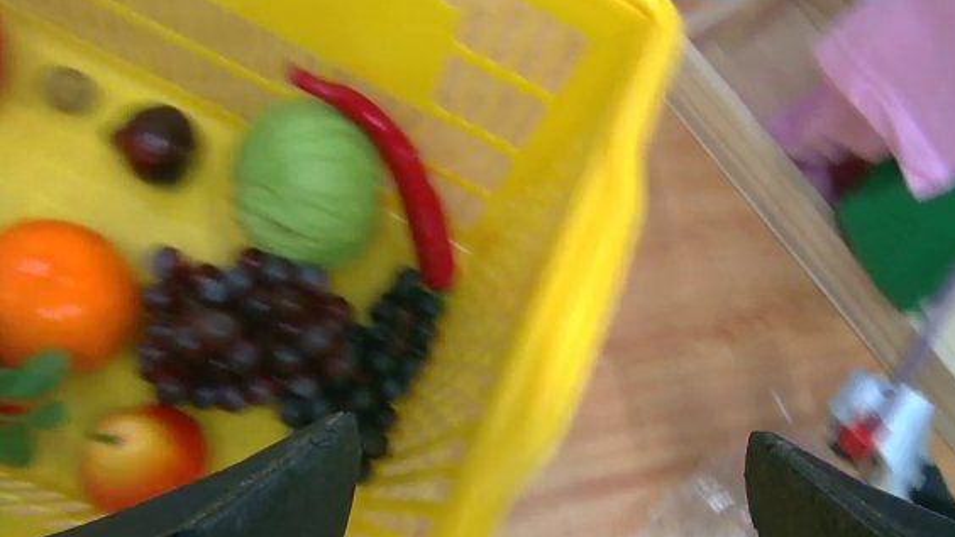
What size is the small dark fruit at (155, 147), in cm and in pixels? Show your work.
Real span ≈ 4.7 cm
Edge pixels: (132, 171), (186, 117)
Apparent span = √((186 − 132)² + (171 − 117)²) = 76 px
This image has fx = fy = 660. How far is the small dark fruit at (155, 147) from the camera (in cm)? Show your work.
Distance from the camera = focal length × real span / apparent span = 660 × 4.7 / 76 = 40.8 cm
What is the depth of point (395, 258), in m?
0.464
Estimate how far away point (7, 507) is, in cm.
32.0
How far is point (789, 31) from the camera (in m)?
0.655
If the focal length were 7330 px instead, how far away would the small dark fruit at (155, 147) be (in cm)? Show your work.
Distance from the camera = focal length × real span / apparent span = 7330 × 4.7 / 76 = 453.3 cm
